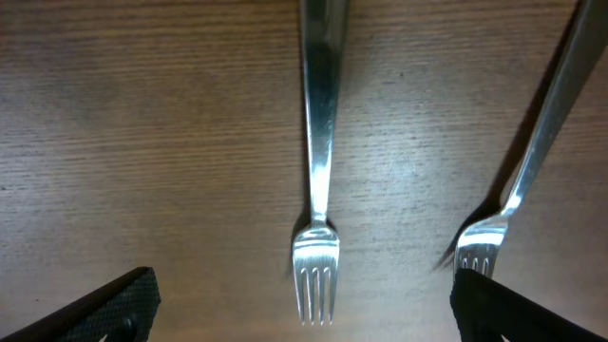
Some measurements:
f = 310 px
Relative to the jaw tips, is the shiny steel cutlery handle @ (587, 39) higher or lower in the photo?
higher
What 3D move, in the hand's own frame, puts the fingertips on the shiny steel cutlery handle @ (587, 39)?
right: 0.107 metres, up: 0.068 metres, forward: 0.053 metres
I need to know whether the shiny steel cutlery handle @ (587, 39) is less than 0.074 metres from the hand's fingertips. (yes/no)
no
